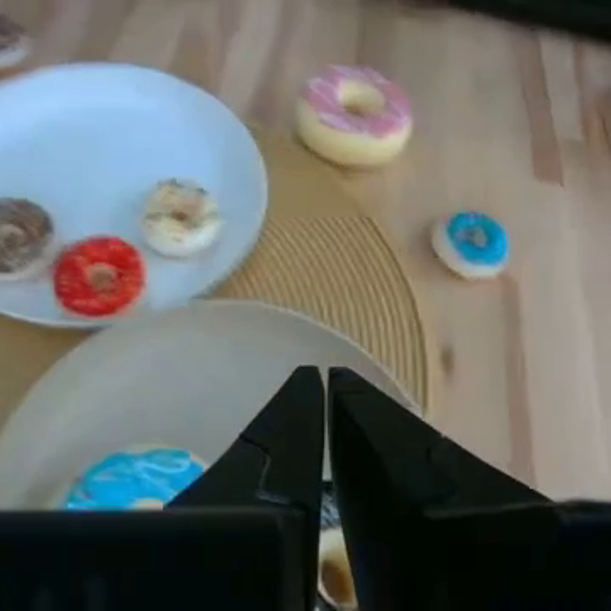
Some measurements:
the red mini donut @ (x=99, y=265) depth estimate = 28.8 cm
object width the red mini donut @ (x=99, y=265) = 4.5 cm
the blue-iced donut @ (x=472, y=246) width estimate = 4.8 cm
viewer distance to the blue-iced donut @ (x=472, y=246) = 34.3 cm
